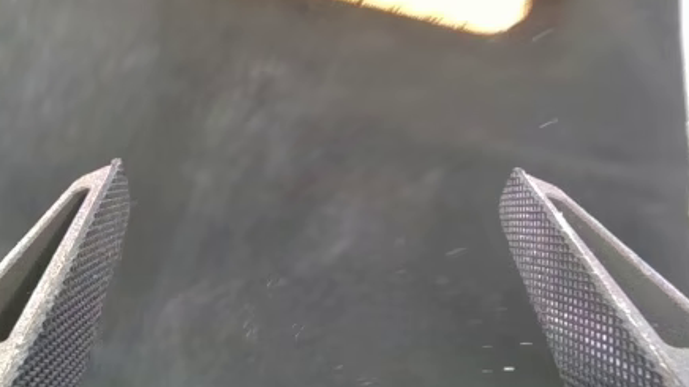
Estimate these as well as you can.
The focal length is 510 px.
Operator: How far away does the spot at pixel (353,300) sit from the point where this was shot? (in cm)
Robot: 34.2 cm
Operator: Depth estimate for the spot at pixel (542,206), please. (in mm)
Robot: 123 mm
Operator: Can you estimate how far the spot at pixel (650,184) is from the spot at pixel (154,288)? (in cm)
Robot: 36.8 cm
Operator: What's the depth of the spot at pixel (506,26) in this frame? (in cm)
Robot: 44.9 cm
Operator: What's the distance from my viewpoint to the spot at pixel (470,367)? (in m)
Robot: 0.338 m
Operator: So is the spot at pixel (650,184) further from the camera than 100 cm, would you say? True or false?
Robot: false
